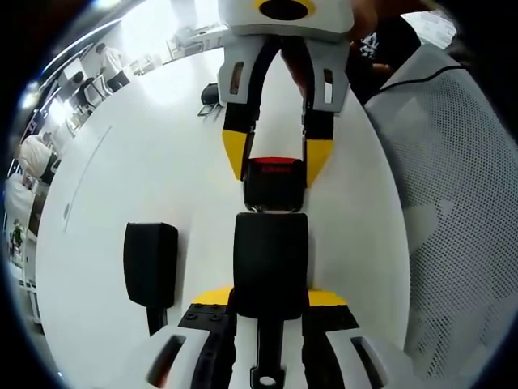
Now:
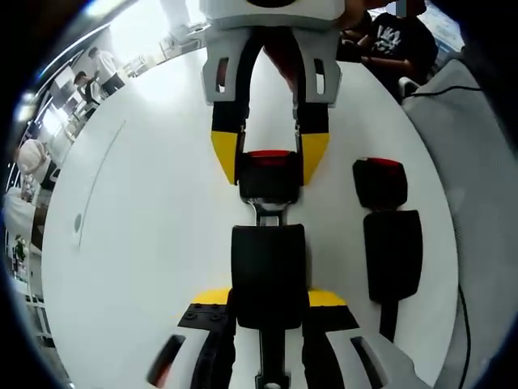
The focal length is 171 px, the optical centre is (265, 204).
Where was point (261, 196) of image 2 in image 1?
moved
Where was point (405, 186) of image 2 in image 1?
[288, 201]
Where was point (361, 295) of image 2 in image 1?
hidden
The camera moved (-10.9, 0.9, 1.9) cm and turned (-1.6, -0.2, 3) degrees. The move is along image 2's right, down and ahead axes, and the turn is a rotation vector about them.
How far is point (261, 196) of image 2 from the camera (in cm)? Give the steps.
In image 1: it moved, so can't triangulate
Depth ≈ 13.3 cm
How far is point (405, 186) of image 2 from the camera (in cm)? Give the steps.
In image 1: (288, 201)
Lens distortion: too large to triangulate
Depth ≈ 11.8 cm
